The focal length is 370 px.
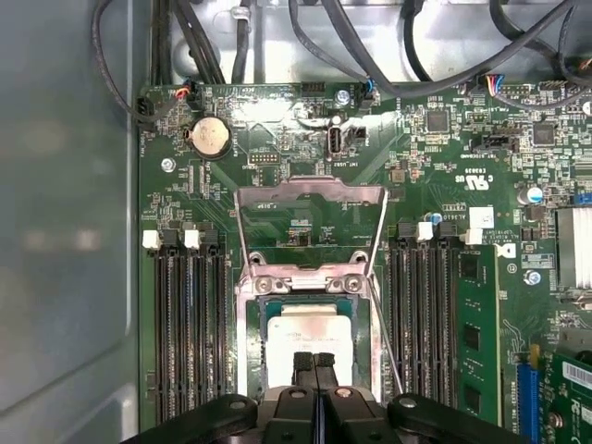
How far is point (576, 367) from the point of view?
6.24 inches

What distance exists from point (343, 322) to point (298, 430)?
102mm

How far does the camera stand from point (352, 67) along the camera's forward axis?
21.2 centimetres

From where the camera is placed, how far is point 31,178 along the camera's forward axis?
0.120m

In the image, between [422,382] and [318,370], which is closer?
[318,370]

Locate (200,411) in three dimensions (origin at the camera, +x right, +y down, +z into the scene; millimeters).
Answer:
(-25, 50, 98)

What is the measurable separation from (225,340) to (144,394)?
5.1cm

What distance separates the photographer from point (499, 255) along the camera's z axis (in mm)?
196

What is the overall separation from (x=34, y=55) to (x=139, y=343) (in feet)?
0.459

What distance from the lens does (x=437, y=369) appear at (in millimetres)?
191

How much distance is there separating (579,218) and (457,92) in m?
0.090

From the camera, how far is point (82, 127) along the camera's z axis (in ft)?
0.493

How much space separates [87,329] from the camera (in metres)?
0.152

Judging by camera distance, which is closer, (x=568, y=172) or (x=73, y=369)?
(x=73, y=369)

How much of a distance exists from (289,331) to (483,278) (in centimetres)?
9.6

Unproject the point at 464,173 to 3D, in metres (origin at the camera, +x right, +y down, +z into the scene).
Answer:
(0.093, -0.028, 0.198)

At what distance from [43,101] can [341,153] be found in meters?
0.133

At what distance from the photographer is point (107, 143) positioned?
6.71 inches

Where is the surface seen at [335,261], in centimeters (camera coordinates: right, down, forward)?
(2.2, 1.9, 19.5)

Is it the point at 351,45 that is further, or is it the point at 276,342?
the point at 276,342

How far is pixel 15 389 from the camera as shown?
112 mm
